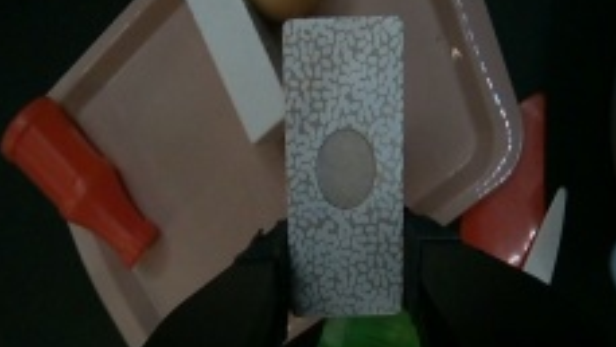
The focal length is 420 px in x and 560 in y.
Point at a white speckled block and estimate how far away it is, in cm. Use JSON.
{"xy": [342, 76], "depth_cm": 12.0}
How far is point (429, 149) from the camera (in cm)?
18.2
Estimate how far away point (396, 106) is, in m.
0.120
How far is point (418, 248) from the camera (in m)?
0.116
